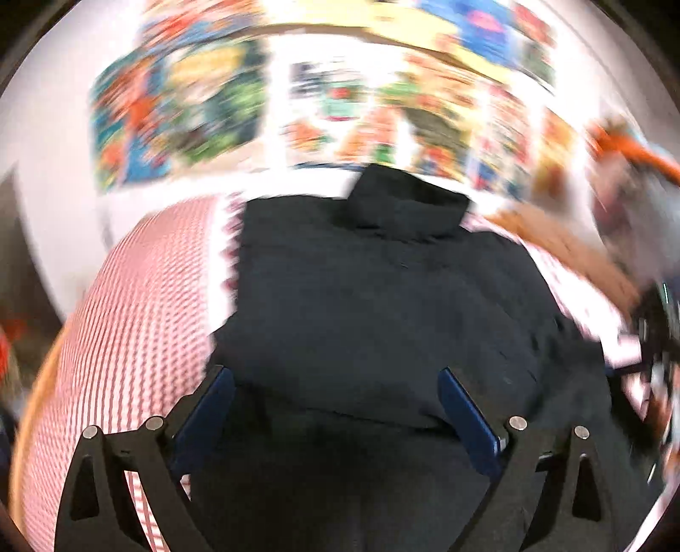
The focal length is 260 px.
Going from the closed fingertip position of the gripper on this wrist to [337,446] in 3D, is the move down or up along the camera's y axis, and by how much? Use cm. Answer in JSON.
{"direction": "down", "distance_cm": 6.5}

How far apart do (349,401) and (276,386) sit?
57 millimetres

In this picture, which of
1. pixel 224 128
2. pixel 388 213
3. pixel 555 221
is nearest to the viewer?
pixel 388 213

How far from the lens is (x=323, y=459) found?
142 mm

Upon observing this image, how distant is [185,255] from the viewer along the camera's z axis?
0.27 metres

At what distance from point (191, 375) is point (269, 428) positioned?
0.07 meters

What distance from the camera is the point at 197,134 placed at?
0.47 m

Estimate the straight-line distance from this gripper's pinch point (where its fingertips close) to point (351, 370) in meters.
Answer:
0.09

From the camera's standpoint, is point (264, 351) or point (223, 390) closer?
point (223, 390)

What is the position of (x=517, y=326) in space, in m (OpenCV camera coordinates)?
(0.247, 0.044, 0.294)

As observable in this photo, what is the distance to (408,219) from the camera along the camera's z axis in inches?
16.05

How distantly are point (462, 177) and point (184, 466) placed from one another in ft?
2.78

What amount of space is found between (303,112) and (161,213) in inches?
15.41

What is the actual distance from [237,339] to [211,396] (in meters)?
0.12

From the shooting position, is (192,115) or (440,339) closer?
(440,339)

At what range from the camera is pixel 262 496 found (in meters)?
0.11

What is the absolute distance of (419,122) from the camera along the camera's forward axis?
554 millimetres

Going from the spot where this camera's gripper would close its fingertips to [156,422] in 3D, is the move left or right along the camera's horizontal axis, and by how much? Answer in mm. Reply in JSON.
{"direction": "left", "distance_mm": 60}

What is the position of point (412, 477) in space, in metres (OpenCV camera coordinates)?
(0.049, 0.117, 0.133)

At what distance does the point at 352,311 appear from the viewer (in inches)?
10.85

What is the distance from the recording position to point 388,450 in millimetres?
154

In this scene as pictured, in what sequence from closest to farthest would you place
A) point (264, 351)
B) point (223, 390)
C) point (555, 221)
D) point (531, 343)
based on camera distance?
point (223, 390) → point (264, 351) → point (531, 343) → point (555, 221)

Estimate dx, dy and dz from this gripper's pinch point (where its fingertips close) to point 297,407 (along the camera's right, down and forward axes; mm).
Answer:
(-27, 45, 43)

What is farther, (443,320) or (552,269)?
(552,269)

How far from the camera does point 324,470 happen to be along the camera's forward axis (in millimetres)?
135

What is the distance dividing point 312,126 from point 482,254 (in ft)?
1.53

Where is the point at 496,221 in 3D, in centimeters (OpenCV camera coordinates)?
(51.6, -23.7, 70.6)
